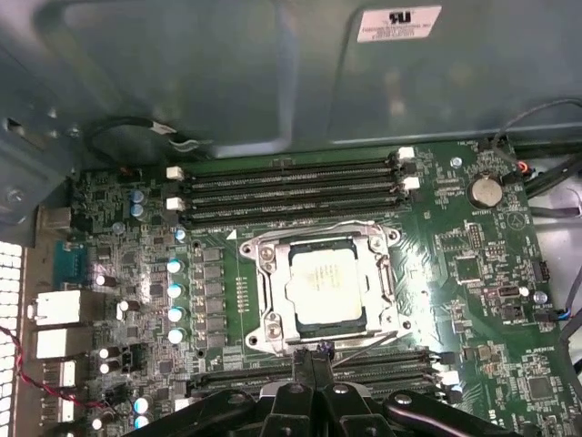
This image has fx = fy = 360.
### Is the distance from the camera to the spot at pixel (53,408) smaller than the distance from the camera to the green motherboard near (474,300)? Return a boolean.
True

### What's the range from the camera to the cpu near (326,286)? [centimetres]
22.0 cm, roughly.

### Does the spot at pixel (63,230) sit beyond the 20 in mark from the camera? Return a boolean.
False

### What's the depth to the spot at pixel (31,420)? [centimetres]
The depth is 18.6 cm.

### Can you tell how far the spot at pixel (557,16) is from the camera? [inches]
The depth is 5.7 in.

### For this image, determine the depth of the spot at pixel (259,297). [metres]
0.223 m or so.

